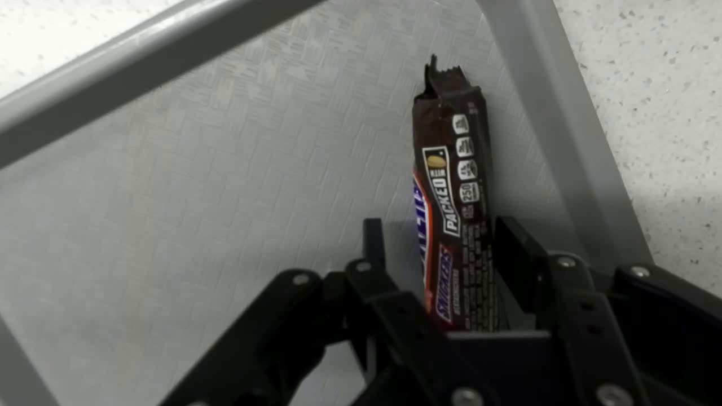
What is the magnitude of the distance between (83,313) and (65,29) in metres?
0.132

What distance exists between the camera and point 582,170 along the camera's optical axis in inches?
6.74

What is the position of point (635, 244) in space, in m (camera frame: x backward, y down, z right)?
(-0.173, 0.019, 0.114)

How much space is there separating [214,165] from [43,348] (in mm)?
128

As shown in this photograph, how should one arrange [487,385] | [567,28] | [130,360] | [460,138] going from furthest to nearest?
[130,360] → [567,28] → [460,138] → [487,385]

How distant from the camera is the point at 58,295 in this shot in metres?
0.199

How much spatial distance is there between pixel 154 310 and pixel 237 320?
0.406ft

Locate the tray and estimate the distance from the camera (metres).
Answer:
(225,214), 0.191 metres

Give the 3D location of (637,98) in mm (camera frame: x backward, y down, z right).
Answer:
(-181, -44, 120)

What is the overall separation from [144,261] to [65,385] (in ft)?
0.262

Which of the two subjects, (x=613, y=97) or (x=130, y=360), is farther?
(x=130, y=360)

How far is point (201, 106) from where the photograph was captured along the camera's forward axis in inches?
7.20

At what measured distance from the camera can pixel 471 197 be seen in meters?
0.154

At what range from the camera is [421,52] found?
177 mm

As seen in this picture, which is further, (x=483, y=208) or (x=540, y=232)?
(x=540, y=232)

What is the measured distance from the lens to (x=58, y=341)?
0.666 feet

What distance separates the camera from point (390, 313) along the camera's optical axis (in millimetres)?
95

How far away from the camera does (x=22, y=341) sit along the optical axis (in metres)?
0.203
